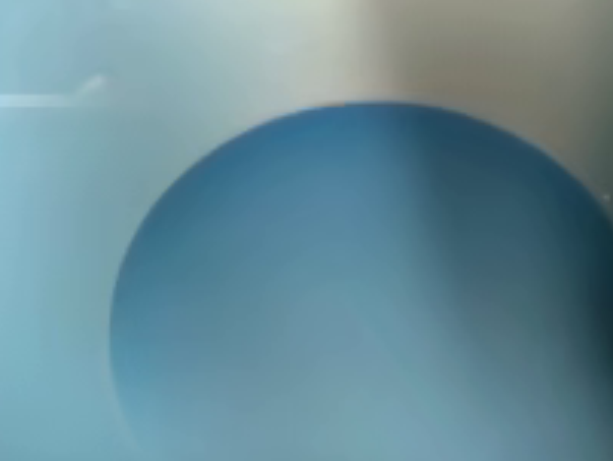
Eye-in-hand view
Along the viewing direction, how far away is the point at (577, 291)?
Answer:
7.3 cm
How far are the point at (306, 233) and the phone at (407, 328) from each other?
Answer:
1.1 cm
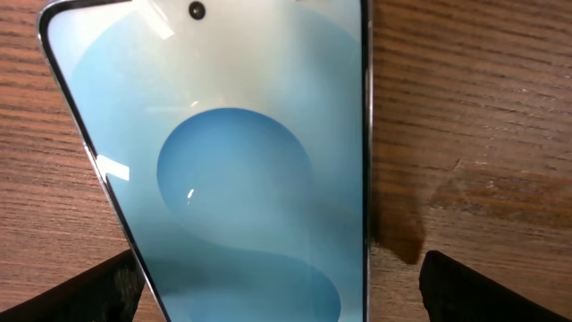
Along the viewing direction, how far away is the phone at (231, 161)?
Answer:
7.2 cm
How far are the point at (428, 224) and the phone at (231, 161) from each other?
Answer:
6.7 cm
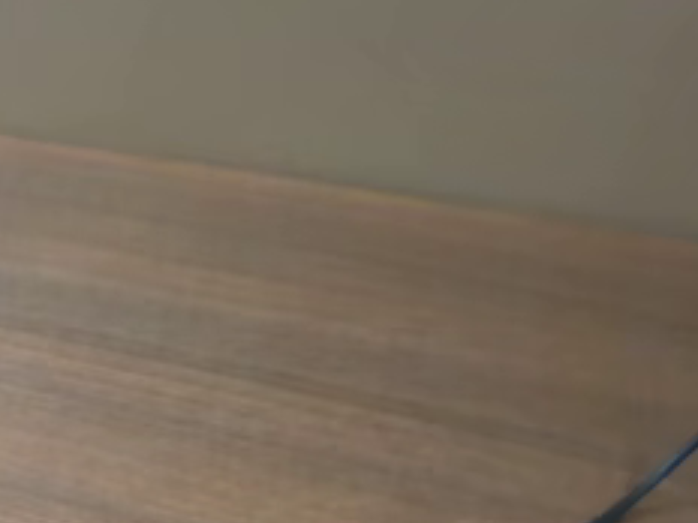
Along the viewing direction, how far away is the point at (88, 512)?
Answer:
35.9 cm
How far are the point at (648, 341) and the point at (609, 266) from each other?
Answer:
7.5 cm
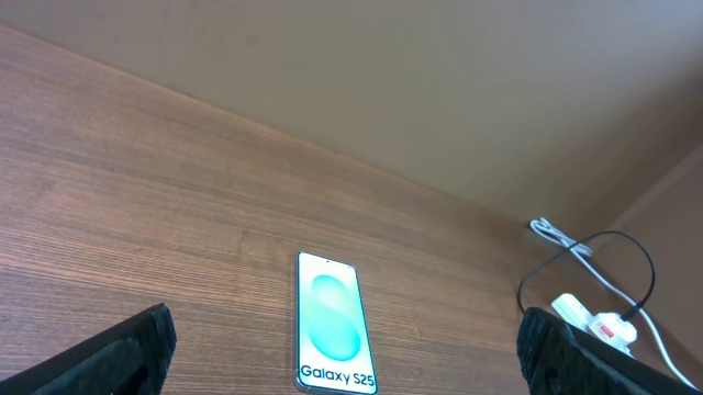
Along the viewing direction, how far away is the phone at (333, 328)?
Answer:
31.5 cm
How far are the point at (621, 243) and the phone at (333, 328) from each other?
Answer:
91.4 cm
